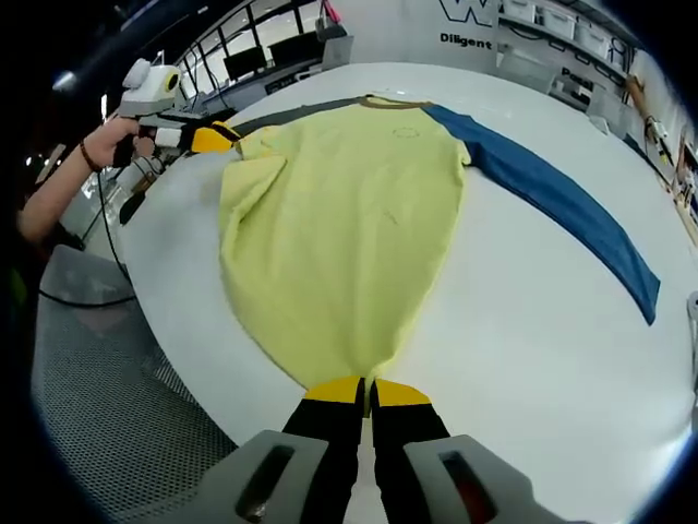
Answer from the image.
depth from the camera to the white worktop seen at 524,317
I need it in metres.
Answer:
The range from the camera to the white worktop seen at 524,317 is 0.12 m.
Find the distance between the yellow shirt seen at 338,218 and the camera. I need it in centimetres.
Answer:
The camera is separated from the yellow shirt seen at 338,218 by 18 cm.
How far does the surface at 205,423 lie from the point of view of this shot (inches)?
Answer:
In this image, the depth of the surface at 205,423 is roughly 4 in.
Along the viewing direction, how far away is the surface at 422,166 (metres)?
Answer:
The camera sees the surface at 422,166 at a depth of 0.21 m.
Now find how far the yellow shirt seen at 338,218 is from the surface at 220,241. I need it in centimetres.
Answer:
In the real scene, the surface at 220,241 and the yellow shirt seen at 338,218 are separated by 12 cm, point to point.
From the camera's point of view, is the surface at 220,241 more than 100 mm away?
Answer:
yes
